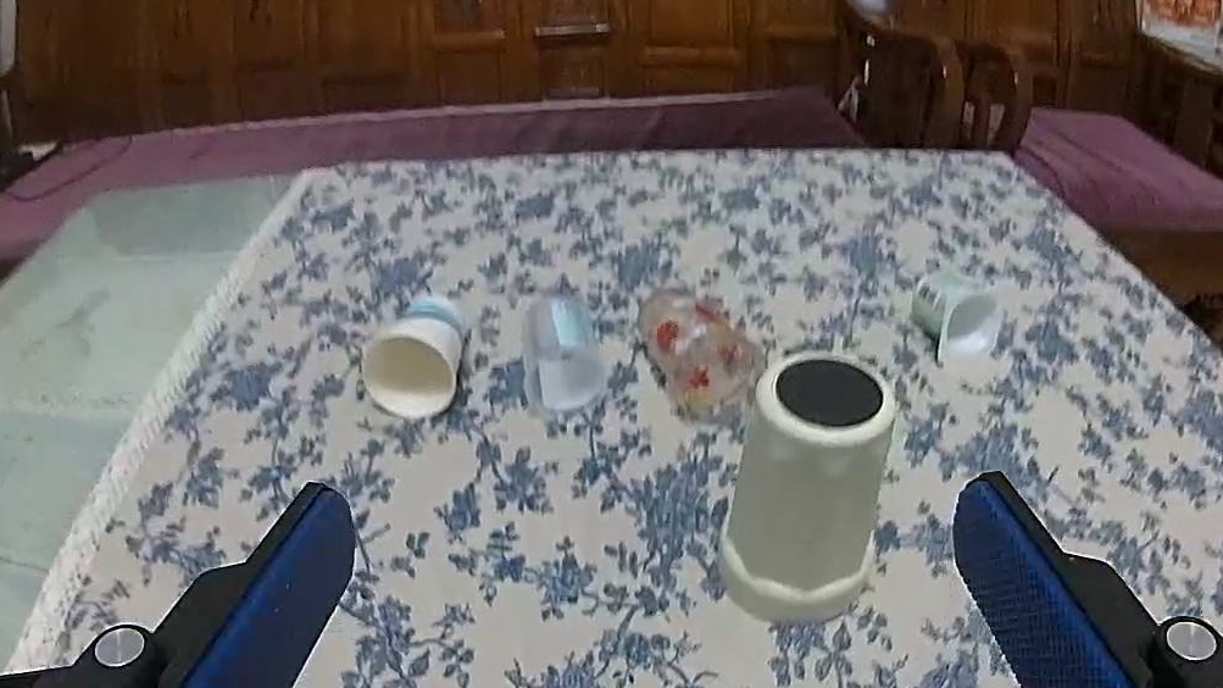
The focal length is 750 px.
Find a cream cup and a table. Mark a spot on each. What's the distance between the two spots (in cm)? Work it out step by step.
Cream cup: pixel (811, 486), depth ≈ 33.5 cm
Table: pixel (902, 227), depth ≈ 80.5 cm
Gap across the image ≈ 25.3 cm
Depth gap = 80.5 − 33.5 = 47.0 cm
Straight-line distance = √(gap across the image² + depth gap²) = √(25.3² + 47.0²) = 53.4 cm
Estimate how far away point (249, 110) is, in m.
1.526
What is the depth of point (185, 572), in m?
0.378
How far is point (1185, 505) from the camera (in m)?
0.429
